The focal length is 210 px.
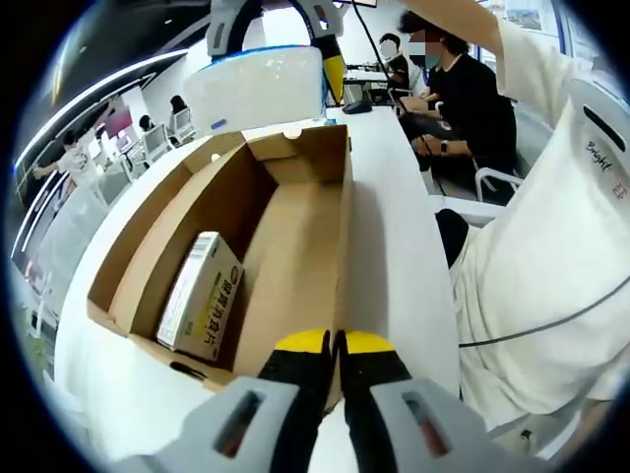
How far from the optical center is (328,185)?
1.019 feet

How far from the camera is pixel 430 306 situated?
0.578 ft

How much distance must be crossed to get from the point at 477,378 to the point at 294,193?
36.6 centimetres

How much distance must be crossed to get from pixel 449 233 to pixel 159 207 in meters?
0.493

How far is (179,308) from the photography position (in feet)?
0.430

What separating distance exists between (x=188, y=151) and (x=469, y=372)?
3.448ft

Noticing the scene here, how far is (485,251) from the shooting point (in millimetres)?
246

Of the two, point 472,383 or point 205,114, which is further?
point 472,383

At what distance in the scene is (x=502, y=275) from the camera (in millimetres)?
187

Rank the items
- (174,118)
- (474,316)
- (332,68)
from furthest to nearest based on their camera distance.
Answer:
(174,118), (474,316), (332,68)

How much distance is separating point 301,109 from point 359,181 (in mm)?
210

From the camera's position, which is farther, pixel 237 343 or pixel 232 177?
pixel 232 177

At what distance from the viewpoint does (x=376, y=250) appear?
0.228m

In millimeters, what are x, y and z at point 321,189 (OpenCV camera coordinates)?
(-13, -75, 306)

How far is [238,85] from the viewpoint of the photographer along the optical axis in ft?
0.317

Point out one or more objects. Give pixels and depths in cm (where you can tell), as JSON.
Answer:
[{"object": "open cardboard box", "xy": [148, 236]}, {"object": "white table", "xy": [394, 227], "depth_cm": 24.6}, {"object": "soft blue tissue pack", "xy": [251, 100], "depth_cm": 10.6}, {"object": "small printed carton", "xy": [203, 296], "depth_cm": 15.8}]

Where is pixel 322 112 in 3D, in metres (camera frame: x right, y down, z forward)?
(-0.005, -0.083, 0.117)

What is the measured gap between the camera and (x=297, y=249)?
0.788ft
